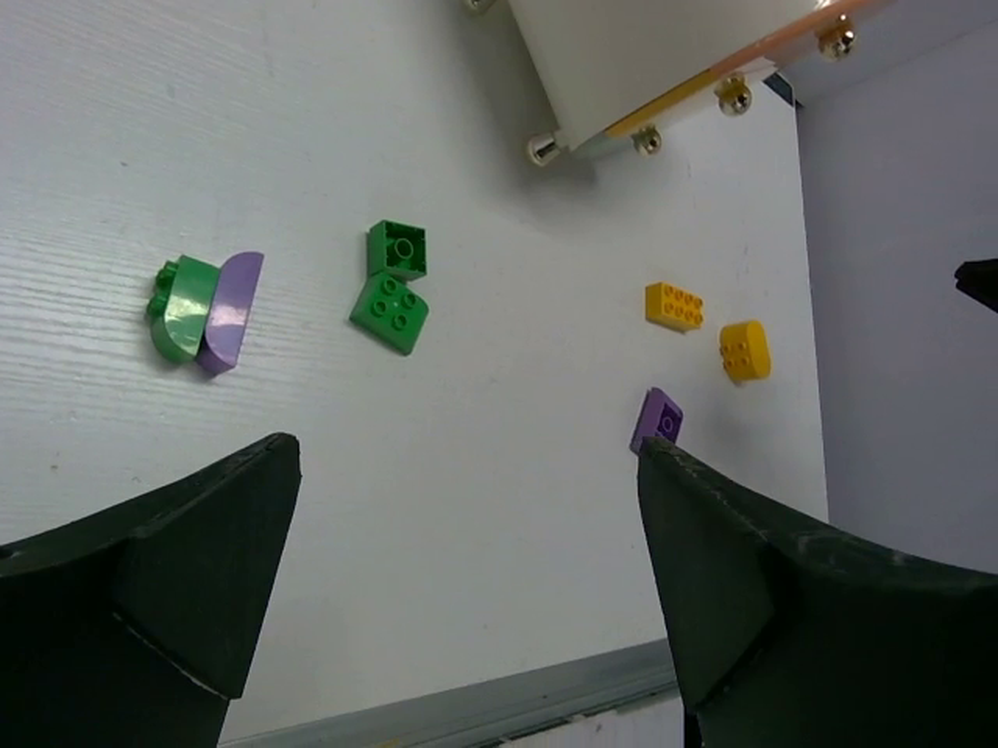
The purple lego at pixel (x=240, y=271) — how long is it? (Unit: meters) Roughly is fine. Approximately 0.06 metres.
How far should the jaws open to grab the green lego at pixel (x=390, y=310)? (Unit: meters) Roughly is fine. I'd say 0.04 metres.
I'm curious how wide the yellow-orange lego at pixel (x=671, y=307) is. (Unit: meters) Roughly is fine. That'd be about 0.04 metres.
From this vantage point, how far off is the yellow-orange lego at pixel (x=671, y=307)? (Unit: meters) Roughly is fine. It's about 0.57 metres away.
